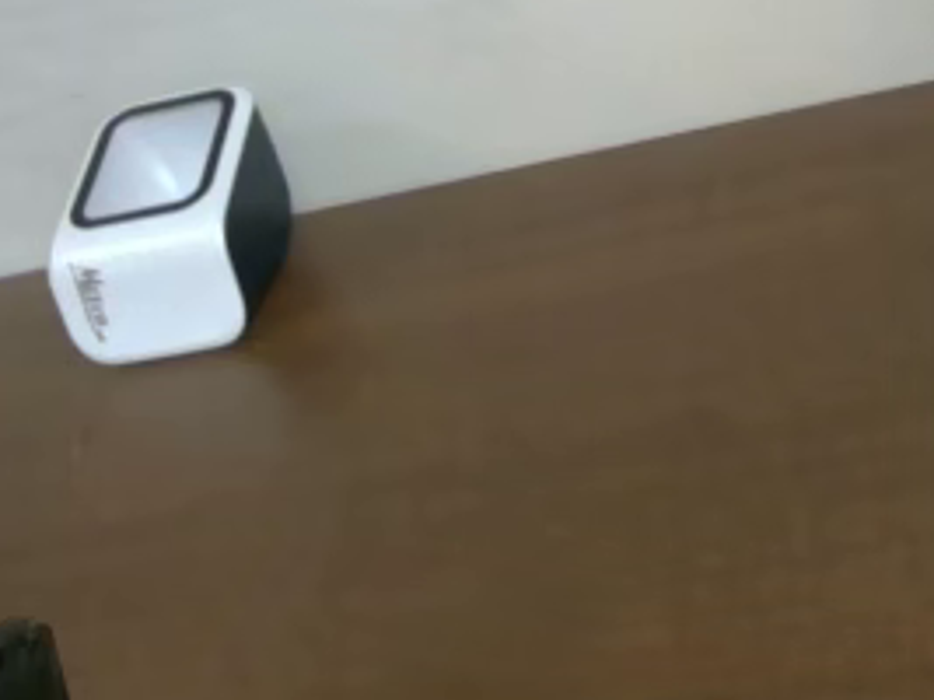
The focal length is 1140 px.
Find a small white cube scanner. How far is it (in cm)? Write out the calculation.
Pixel: (169, 253)
Opposite edges: (55, 250), (288, 203)
Span in pixels = √((288 − 55)² + (250 − 203)²) = 238 px
Actual span ≈ 11.5 cm
Depth = focal length × actual span / span in pixels = 1140 × 11.5 / 238 = 55.1 cm
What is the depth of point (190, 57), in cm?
60.9
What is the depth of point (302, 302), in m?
0.554
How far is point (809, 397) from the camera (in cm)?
39.8
